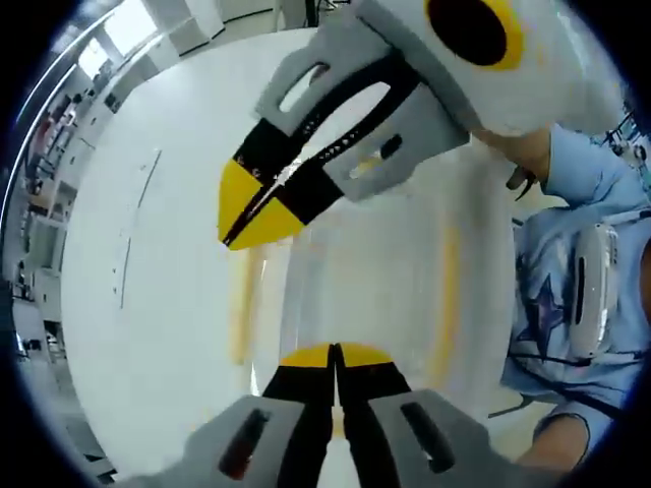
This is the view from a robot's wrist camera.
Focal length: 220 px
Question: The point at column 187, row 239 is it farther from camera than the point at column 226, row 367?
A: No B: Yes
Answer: B

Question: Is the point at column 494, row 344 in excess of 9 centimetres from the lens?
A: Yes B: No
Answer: A

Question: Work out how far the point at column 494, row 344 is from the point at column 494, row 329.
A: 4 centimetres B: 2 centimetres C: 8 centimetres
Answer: B

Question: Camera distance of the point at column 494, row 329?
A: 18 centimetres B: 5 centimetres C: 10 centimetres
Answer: A

